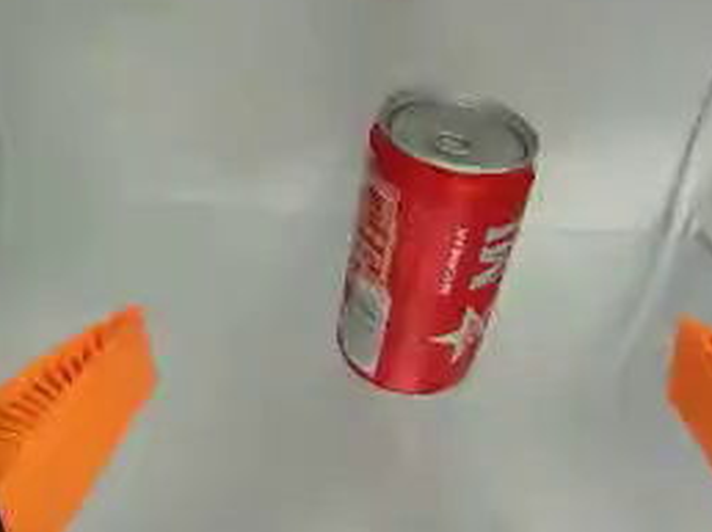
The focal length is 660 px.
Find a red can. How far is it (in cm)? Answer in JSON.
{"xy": [451, 164], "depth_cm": 20.7}
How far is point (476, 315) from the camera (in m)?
0.24
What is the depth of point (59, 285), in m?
0.33
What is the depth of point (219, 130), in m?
0.33
